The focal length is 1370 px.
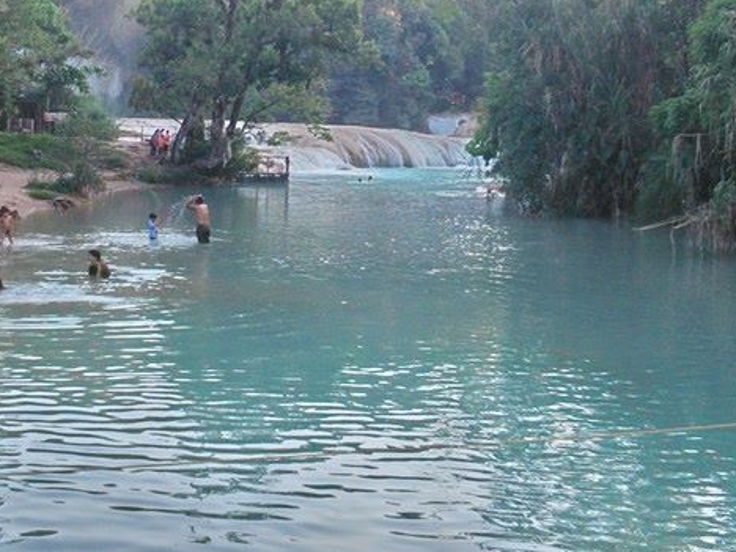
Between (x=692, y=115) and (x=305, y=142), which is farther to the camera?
(x=305, y=142)

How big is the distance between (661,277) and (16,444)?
15670 mm

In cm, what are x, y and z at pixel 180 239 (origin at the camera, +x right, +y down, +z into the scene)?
(-404, -77, 2932)

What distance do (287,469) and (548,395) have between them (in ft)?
13.5

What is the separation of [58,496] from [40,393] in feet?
11.7

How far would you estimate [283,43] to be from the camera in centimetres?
4760

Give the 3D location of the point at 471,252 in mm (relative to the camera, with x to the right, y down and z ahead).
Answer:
(2115, -501, 28756)

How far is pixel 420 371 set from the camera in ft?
49.5

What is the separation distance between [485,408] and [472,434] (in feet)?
3.88

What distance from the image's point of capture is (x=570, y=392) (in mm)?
14301

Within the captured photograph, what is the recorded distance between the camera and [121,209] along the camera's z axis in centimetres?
3815

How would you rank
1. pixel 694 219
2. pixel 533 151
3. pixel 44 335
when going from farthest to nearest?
pixel 533 151 > pixel 694 219 > pixel 44 335

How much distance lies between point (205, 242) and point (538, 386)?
588 inches

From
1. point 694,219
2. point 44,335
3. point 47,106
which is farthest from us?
point 47,106

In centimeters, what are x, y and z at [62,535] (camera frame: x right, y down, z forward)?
(-198, 168, 888)

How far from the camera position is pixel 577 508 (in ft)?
33.0

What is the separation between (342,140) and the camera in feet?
223

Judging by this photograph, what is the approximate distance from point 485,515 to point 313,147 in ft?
184

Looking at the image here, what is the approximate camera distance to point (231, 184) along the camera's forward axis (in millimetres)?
49895

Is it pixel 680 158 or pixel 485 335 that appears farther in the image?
pixel 680 158

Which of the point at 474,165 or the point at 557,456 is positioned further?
the point at 474,165

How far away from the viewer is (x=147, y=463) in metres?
10.7

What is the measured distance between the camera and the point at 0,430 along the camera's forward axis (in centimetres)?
1162
